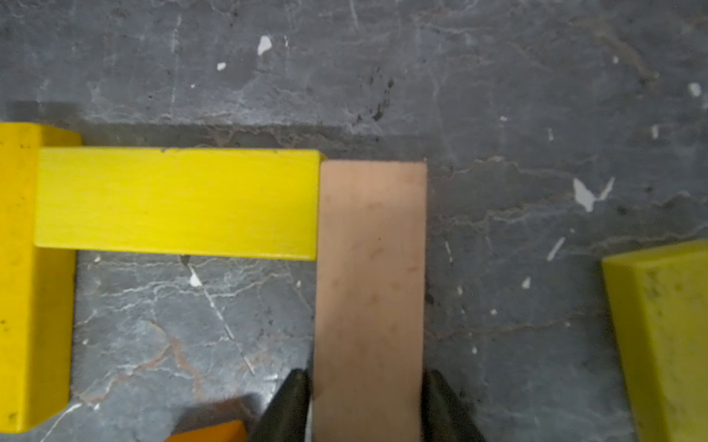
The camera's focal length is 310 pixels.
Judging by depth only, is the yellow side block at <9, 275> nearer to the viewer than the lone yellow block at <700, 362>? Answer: no
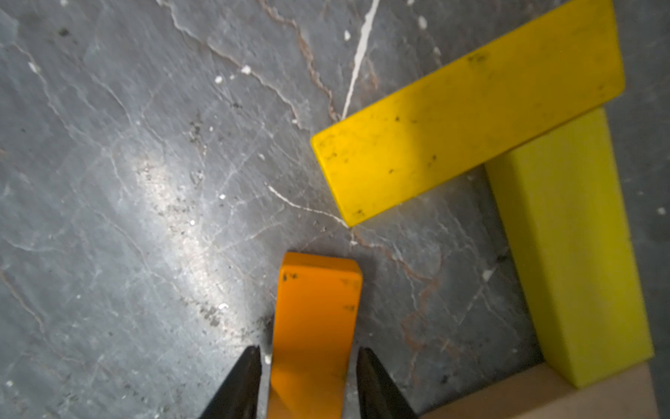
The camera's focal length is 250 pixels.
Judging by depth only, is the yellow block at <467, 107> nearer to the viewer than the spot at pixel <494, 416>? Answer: yes
